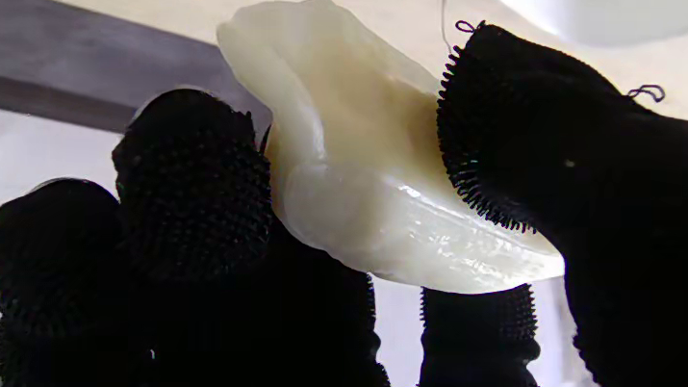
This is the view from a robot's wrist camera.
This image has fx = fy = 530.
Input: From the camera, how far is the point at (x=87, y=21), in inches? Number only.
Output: 15.0
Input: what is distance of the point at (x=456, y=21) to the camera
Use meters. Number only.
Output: 0.390
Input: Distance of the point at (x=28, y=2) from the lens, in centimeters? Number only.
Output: 35.9
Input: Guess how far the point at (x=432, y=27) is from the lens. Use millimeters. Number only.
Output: 402
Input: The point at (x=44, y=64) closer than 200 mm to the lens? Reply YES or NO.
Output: NO
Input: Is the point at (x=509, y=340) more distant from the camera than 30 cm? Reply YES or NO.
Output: NO
